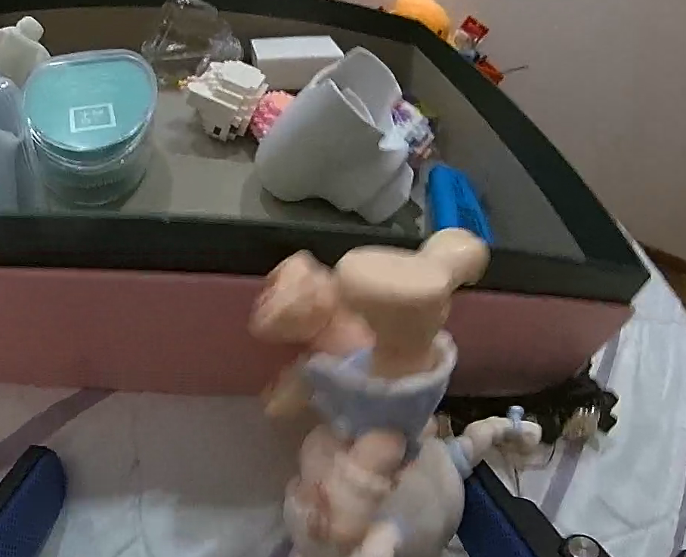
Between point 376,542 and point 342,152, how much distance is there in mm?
120

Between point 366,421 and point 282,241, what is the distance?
36 millimetres

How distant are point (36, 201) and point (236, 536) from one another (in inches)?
4.77

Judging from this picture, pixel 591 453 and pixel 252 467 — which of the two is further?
pixel 591 453

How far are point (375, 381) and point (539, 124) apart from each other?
1619 millimetres

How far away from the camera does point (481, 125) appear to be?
21.4 centimetres

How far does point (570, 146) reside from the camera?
1.506 metres

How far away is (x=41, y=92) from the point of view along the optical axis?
0.138m

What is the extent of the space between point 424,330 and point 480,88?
187 millimetres

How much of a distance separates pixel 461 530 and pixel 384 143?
12.6cm

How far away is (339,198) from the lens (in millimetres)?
170

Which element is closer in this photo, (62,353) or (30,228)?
(30,228)

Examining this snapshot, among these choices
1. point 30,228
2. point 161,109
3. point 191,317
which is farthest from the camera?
point 161,109

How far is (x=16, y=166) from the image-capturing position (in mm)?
112

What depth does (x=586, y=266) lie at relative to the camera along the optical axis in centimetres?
11.3

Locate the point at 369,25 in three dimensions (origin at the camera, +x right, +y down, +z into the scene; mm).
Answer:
(25, -164, 272)

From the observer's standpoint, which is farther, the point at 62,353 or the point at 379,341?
the point at 62,353

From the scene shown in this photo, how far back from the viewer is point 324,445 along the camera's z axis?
3.20 inches

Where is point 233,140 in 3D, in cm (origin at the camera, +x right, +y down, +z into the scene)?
(-4.8, -6.4, 20.4)

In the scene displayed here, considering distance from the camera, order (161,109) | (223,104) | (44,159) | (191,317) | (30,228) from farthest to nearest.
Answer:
1. (161,109)
2. (223,104)
3. (44,159)
4. (191,317)
5. (30,228)

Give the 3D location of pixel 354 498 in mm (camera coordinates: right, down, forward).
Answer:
(3, 36, 71)

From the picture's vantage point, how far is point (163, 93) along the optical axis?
0.224 m

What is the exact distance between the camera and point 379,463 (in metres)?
0.074
